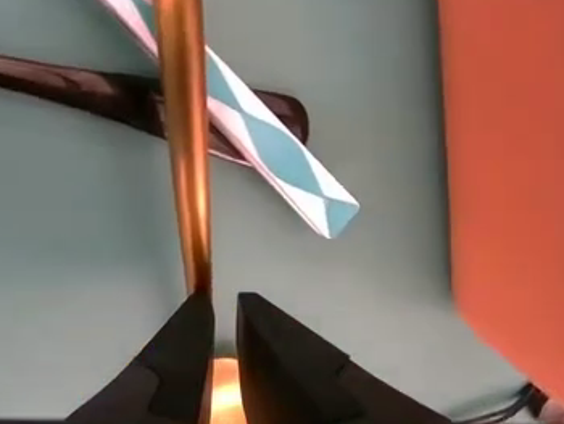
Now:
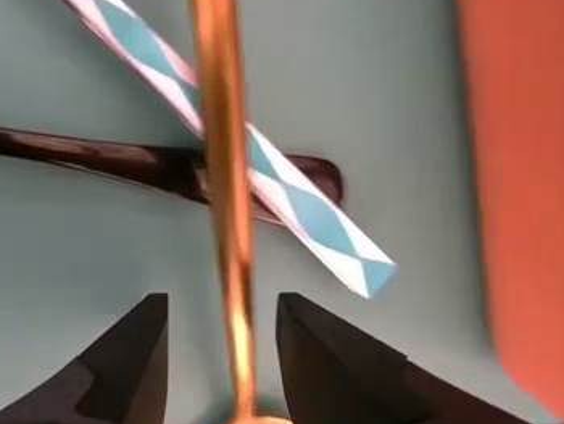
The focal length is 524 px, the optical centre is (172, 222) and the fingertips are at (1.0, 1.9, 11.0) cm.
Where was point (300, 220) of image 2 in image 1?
[261, 153]
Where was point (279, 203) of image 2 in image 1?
[239, 134]
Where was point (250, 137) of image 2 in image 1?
[210, 62]
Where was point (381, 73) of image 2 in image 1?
[347, 1]
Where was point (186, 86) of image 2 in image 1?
[139, 2]
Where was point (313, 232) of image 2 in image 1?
[275, 167]
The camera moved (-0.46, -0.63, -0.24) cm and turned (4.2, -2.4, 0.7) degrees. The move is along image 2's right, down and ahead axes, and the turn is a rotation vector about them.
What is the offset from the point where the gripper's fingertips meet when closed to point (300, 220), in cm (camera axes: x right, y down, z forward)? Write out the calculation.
Same point in image 1: (261, 153)
Lens distortion: small
Corrected for the turn = (261, 153) rotated by (-4.2, 2.4, -0.7) degrees = (282, 190)
Shift in y = 190 − 220 = -30 px
Pixels from centre = 190 − 222 = -32 px
Depth = (focal length × move down − pixels from centre × move ahead) ÷ shift = (524 × (-0.63) − (-32) × (-0.24)) ÷ (-30) = (-330.12 − 7.68) ÷ (-30) = -337.8 ÷ (-30) = 11.3 cm
Right of the camera = (x − centre x) × depth ÷ focal length = (300 − 172) × 11.3 ÷ 524 = 2.8 cm
Down from the camera = (y − centre y) × depth ÷ focal length = (220 − 222) × 11.3 ÷ 524 = 0.0 cm
Offset = (right, down, depth) − fingertips = (2.8, 0.0, 11.3) − (1.0, 1.9, 11.0) = (1.8, -1.9, 0.3) cm
Would closing now pinch that exact spot? maybe
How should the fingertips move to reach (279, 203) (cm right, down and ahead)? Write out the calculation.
Same point in image 1: (239, 134)
Lens distortion: small
Corrected for the turn = (239, 134) rotated by (-4.2, 2.4, -0.7) degrees = (260, 172)
Shift in y = 172 − 203 = -31 px
Pixels from centre = 172 − 222 = -50 px
Depth = (focal length × move down − pixels from centre × move ahead) ÷ shift = (524 × (-0.63) − (-50) × (-0.24)) ÷ (-31) = (-330.12 − 12) ÷ (-31) = -342.12 ÷ (-31) = 11.0 cm
Right of the camera = (x − centre x) × depth ÷ focal length = (279 − 172) × 11.0 ÷ 524 = 2.2 cm
Down from the camera = (y − centre y) × depth ÷ focal length = (203 − 222) × 11.0 ÷ 524 = -0.4 cm
Offset = (right, down, depth) − fingertips = (2.2, -0.4, 11.0) − (1.0, 1.9, 11.0) = (1.2, -2.3, 0.0) cm
Would closing now pinch that exact spot? no
